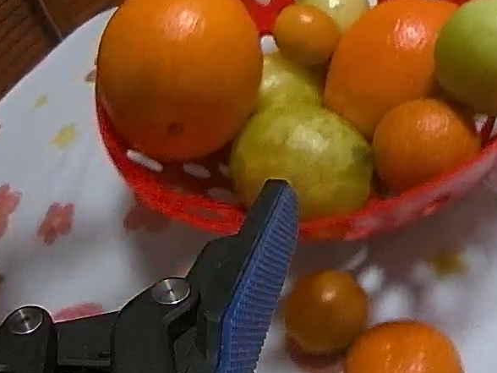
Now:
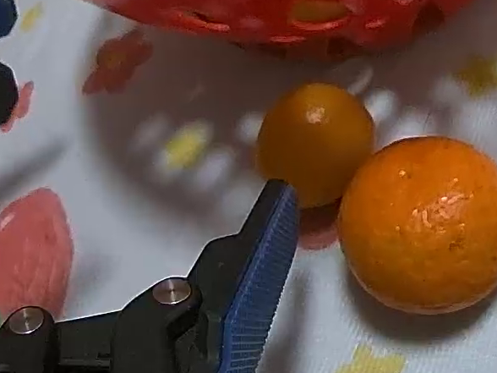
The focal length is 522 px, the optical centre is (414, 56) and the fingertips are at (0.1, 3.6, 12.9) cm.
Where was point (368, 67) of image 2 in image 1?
[365, 245]
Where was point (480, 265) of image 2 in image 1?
out of view
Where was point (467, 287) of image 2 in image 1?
out of view
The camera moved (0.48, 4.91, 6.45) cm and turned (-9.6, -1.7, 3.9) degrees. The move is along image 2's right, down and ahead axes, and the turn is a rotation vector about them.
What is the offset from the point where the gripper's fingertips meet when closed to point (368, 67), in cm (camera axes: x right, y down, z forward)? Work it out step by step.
In image 1: (365, 245)
Lens distortion: too large to triangulate
Estimated depth: about 19.4 cm
Right of the camera = (x - centre x) * depth / focal length = (368 - 414) * 19.4 / 522 = -1.7 cm
Down from the camera = (y - centre y) * depth / focal length = (67 - 56) * 19.4 / 522 = 0.4 cm
Offset = (right, down, depth) - fingertips = (-1.7, 0.4, 19.4) - (0.1, 3.6, 12.9) = (-1.8, -3.2, 6.5) cm
Would the fingertips close on that exact spot? no
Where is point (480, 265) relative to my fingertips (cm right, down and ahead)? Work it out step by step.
In image 1: out of view, so can't triangulate
Estimated depth: about 11.0 cm
Right of the camera: about 1.5 cm
Down from the camera: about 4.7 cm
Offset = (right, down, depth) - fingertips = (1.5, 4.7, 11.0) - (0.1, 3.6, 12.9) = (1.4, 1.1, -1.9) cm
Would the fingertips close on that exact spot? yes
